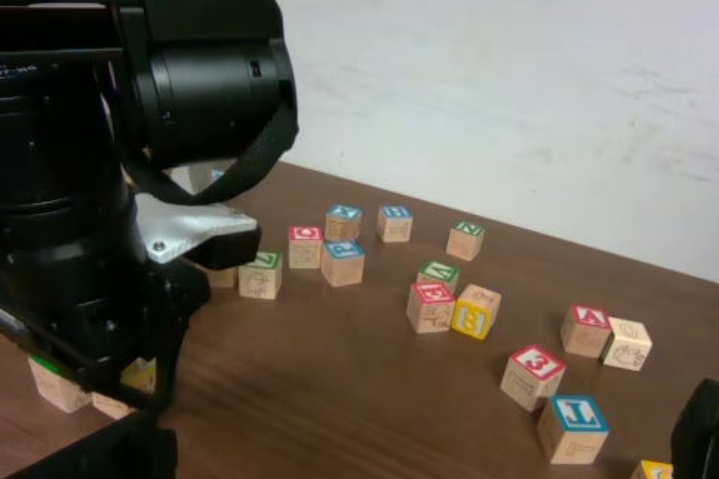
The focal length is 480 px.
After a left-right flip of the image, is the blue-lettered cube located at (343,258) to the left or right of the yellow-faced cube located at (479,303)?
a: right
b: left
a
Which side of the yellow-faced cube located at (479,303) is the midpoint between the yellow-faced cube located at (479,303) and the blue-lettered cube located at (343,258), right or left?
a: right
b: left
b
